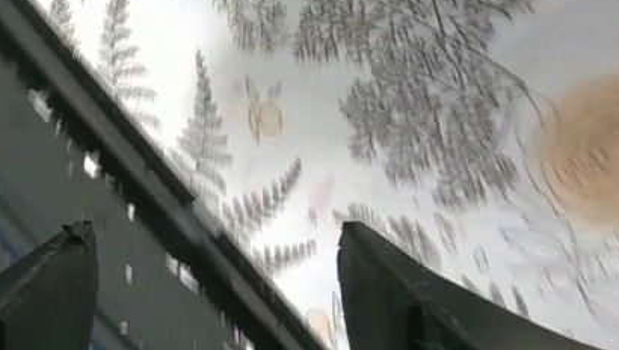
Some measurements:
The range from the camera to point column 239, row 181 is 8.0 inches.
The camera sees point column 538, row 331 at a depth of 3.6 inches.
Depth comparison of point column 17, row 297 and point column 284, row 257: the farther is point column 284, row 257.
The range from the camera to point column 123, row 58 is 7.6 inches.
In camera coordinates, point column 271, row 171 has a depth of 7.8 inches.
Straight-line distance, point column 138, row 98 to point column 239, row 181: 1.6 inches.
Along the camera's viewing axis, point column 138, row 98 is 7.8 inches out.
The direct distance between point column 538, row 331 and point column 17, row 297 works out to 2.8 inches.
